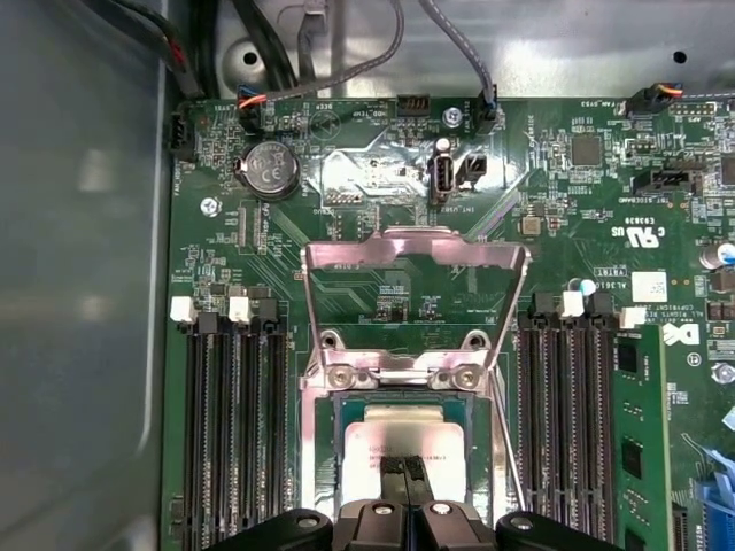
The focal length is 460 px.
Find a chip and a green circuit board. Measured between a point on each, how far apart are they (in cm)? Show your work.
Chip: at (586, 146), depth ≈ 17.7 cm
Green circuit board: at (555, 192), depth ≈ 17.6 cm
Offset across the image ≈ 2.2 cm
Depth offset = 17.7 − 17.6 = 0.1 cm
Total distance = √(offset across the image² + depth offset²) = √(2.2² + 0.1²) = 2.2 cm
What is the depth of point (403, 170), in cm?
17.7
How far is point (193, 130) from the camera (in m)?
0.18
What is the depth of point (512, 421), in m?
0.17
